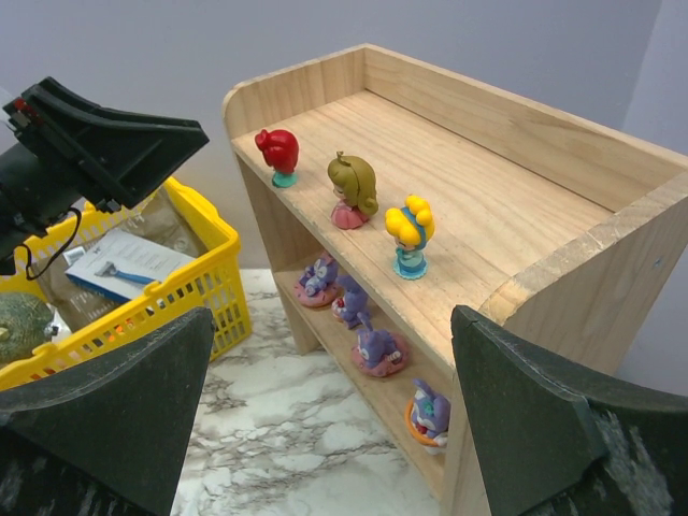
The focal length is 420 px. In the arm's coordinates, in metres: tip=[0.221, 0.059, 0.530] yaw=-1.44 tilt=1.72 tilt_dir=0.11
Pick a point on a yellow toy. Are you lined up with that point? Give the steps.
Yellow toy: at (410, 223)
Going straight down, the gripper lands at: (356, 441)
Offset right in the image ~ 0.041 m
Offset up in the image ~ 0.113 m
Image right, in the arm's axes = (cos(yaw), sin(yaw)) = (cos(-1.44), sin(-1.44)) = (0.130, -0.991)
Image up, in the arm's axes = (-sin(yaw), cos(yaw)) = (0.991, 0.130)
Move = offset right * image right + offset up * image up = 0.041 * (0.130, -0.991) + 0.113 * (0.991, 0.130) = (0.117, -0.026) m
Target = tip + move = (0.221, 0.059) + (0.117, -0.026) = (0.338, 0.033) m
Length of the move = sqrt(0.117**2 + (-0.026)**2) = 0.120 m
Lined up (within 0.02 m)? 0.120 >= 0.02, so no
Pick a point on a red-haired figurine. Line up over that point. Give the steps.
Red-haired figurine: at (277, 145)
Going straight down, the gripper lands at: (356, 441)
Offset right in the image ~ -0.056 m
Offset up in the image ~ 0.238 m
Image right, in the arm's axes = (cos(yaw), sin(yaw)) = (cos(-1.44), sin(-1.44)) = (0.130, -0.991)
Image up, in the arm's axes = (-sin(yaw), cos(yaw)) = (0.991, 0.130)
Move = offset right * image right + offset up * image up = -0.056 * (0.130, -0.991) + 0.238 * (0.991, 0.130) = (0.229, 0.086) m
Target = tip + move = (0.221, 0.059) + (0.229, 0.086) = (0.450, 0.145) m
Length of the move = sqrt(0.229**2 + 0.086**2) = 0.245 m
Lined up to begin with (within 0.02 m)? 0.245 >= 0.02, so no
